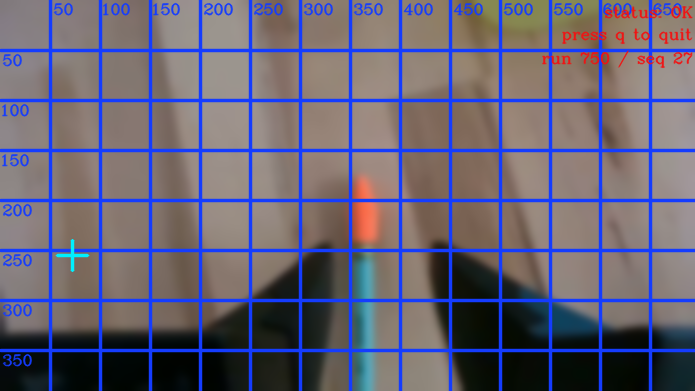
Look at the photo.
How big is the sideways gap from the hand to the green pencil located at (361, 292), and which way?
8 mm left
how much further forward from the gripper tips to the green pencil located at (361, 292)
15 mm
